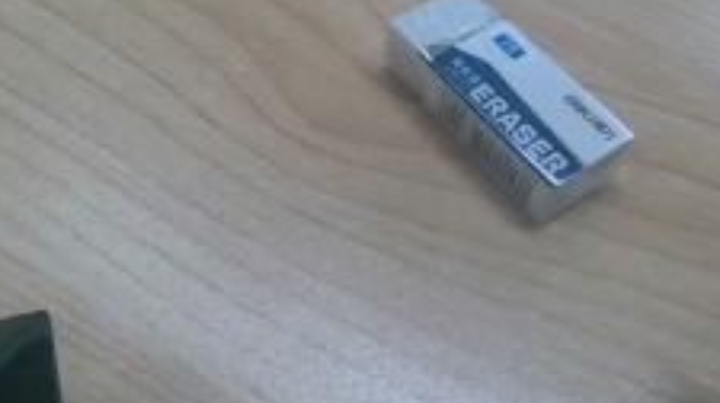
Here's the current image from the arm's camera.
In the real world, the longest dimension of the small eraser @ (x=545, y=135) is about 4.5 cm.
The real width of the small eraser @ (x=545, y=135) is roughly 1.9 cm.
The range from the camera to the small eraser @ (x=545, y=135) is 10.9 cm.
